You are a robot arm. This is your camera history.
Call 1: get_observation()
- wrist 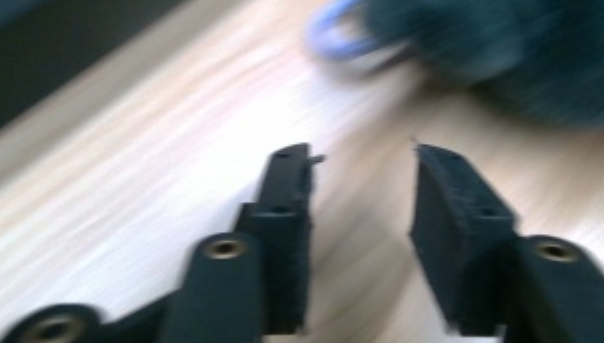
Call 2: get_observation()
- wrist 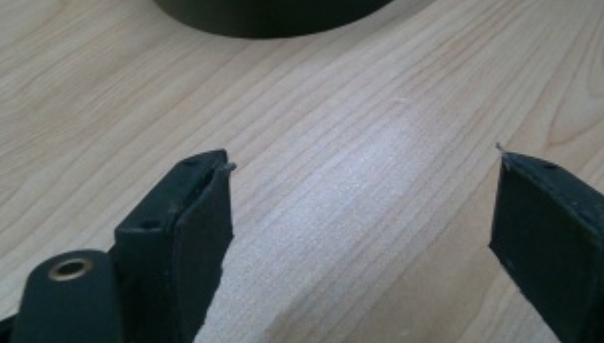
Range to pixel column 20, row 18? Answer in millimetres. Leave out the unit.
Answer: 213
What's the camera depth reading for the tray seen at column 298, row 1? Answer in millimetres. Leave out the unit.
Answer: 177
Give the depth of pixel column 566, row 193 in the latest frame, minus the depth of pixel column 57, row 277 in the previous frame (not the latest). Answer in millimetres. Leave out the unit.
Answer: -33
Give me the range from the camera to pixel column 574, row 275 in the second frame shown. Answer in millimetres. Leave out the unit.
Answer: 71
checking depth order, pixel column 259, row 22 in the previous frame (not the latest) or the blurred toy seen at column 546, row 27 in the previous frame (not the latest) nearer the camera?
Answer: blurred toy seen at column 546, row 27 in the previous frame (not the latest)
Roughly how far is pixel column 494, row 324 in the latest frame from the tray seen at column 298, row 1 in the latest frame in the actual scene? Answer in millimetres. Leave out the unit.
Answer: 138
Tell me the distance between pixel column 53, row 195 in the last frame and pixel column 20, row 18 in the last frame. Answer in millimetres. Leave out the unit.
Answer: 112
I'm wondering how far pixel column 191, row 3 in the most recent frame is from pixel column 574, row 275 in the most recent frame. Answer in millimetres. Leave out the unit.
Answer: 173
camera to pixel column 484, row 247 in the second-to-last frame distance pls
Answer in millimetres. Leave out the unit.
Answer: 68
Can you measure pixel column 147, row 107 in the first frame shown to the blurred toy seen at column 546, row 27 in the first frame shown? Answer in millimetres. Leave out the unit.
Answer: 112
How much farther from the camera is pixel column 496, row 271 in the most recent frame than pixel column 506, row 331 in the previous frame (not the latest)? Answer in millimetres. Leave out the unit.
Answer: 58
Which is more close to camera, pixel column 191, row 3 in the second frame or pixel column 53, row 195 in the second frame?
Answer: pixel column 53, row 195 in the second frame
